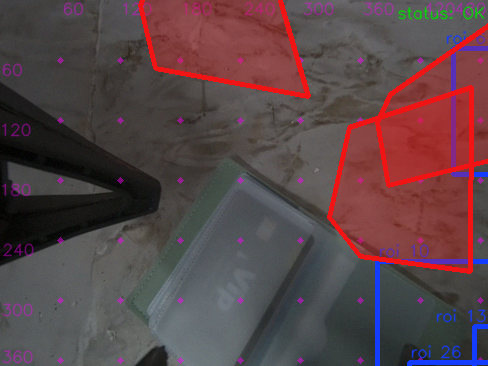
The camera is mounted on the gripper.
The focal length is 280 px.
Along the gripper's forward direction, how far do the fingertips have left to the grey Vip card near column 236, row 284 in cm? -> 5.4
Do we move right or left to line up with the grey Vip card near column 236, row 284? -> left
